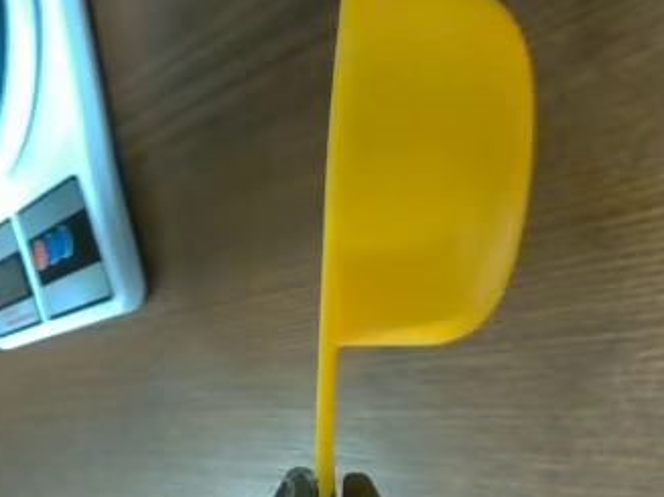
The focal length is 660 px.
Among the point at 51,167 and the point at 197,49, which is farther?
the point at 51,167

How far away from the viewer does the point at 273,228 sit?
0.236 m

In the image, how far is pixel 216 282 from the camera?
0.260 meters

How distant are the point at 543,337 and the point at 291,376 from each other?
0.097 metres

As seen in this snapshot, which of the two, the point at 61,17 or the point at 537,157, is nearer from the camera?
the point at 537,157

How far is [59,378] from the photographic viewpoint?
1.180ft

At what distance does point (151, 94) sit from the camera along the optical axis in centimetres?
28.1

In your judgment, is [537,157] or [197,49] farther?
[197,49]

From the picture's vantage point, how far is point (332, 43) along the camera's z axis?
0.211 m

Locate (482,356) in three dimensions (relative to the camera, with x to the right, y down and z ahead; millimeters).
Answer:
(42, 30, 182)

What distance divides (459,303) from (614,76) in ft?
0.278

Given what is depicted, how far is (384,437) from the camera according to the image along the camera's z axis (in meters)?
0.207

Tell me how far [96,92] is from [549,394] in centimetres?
23.0

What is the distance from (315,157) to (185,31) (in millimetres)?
87

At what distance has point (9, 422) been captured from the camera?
0.411 m

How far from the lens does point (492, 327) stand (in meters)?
0.179

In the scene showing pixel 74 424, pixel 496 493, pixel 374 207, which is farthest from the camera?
pixel 74 424

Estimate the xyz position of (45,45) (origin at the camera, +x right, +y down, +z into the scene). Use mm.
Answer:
(-125, -89, 289)

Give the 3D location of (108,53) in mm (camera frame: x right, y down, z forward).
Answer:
(-101, -89, 302)

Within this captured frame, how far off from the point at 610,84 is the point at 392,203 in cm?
8.6

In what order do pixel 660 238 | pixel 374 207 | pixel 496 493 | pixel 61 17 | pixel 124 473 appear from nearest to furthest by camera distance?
pixel 374 207, pixel 660 238, pixel 496 493, pixel 61 17, pixel 124 473

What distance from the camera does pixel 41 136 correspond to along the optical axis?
299 millimetres

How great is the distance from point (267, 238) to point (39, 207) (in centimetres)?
13.7
